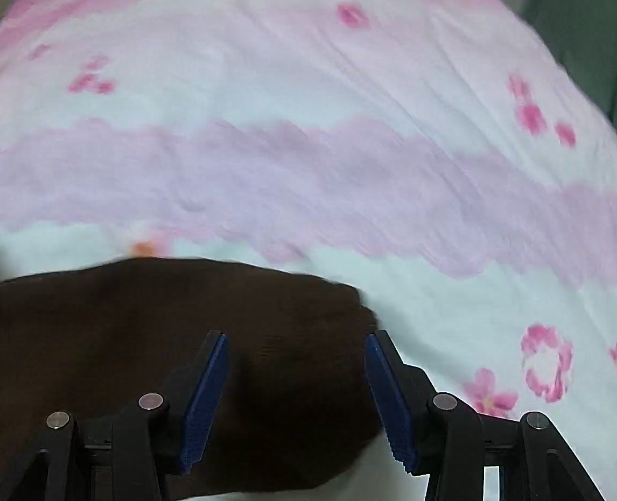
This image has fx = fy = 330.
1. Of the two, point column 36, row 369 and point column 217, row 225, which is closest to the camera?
Point column 36, row 369
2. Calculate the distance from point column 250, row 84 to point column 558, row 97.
0.416 meters
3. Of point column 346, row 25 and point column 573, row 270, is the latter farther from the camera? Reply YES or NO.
NO
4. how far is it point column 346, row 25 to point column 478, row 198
0.294 meters
